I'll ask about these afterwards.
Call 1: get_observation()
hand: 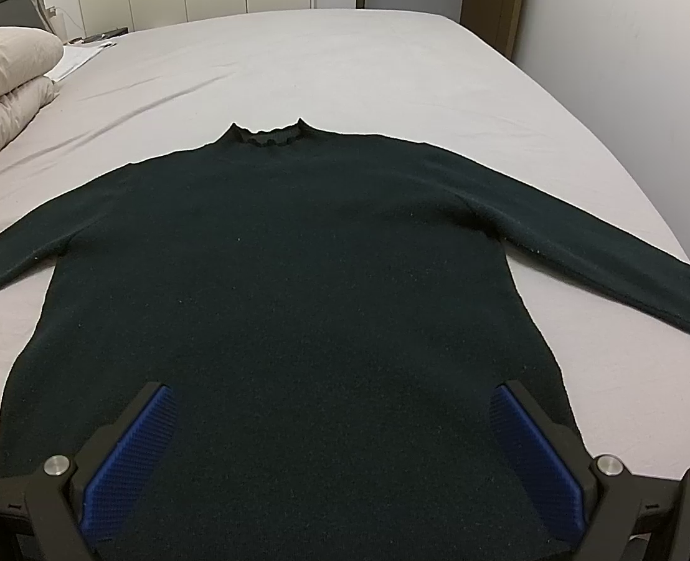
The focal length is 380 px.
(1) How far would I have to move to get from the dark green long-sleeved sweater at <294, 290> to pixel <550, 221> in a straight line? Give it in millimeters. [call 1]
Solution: 273 mm or so.
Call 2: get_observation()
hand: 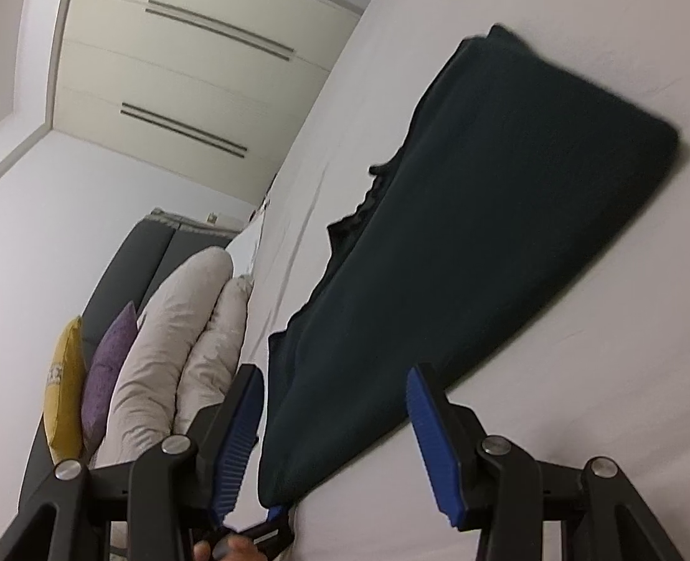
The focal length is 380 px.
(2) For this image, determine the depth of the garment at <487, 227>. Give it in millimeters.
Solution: It's roughly 202 mm from the lens.
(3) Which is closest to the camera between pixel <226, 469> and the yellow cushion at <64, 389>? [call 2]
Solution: Looks like pixel <226, 469>.
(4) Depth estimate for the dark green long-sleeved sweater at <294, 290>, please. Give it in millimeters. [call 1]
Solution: Depth: 316 mm.
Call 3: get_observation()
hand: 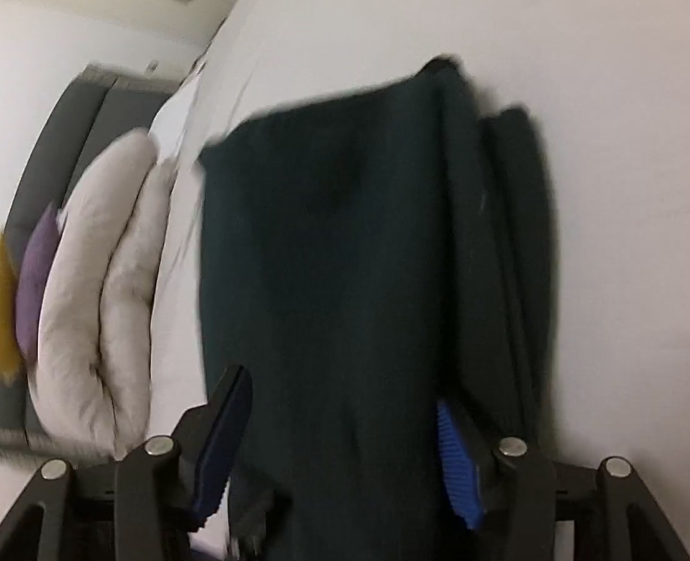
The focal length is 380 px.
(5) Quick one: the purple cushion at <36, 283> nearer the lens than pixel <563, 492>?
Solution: no
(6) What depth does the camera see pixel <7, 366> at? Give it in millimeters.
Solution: Depth: 745 mm.
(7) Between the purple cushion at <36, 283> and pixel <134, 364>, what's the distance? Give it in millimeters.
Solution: I get 382 mm.
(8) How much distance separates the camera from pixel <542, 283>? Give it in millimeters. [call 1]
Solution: 331 mm or so.
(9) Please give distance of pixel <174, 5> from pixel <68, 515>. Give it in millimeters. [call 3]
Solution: That's roughly 2854 mm.
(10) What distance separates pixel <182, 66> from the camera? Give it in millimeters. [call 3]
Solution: Approximately 2131 mm.
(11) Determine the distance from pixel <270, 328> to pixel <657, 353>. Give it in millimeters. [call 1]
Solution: My estimate is 357 mm.
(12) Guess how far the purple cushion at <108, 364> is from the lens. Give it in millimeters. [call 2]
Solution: The camera is 889 mm from the purple cushion at <108, 364>.
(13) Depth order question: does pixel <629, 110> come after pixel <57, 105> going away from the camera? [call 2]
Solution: no
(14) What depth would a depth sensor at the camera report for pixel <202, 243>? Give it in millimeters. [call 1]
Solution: It's about 354 mm away.
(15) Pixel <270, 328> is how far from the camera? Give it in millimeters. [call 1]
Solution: About 290 mm.
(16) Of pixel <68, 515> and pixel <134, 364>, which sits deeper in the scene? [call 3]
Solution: The more distant is pixel <134, 364>.
